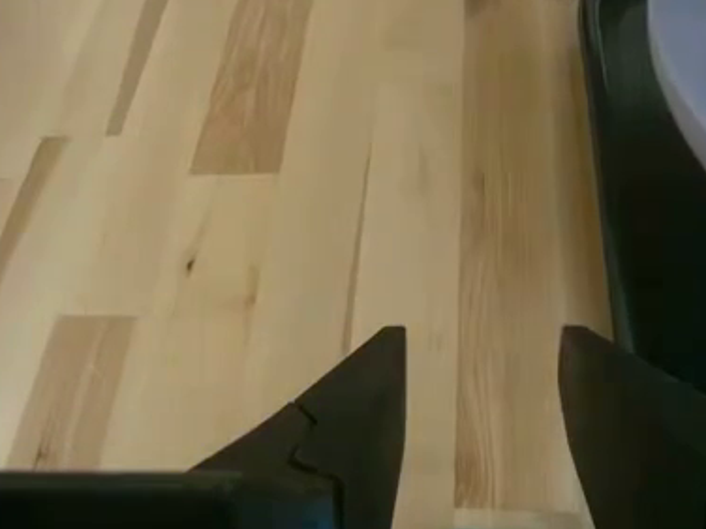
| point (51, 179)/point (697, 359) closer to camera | point (697, 359) |
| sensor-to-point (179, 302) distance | 27.4 cm |
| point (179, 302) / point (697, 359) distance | 21.2 cm |
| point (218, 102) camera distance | 32.4 cm |
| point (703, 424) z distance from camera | 6.5 cm |
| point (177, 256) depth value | 28.5 cm |
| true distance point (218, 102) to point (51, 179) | 9.0 cm |
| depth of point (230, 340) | 26.1 cm |
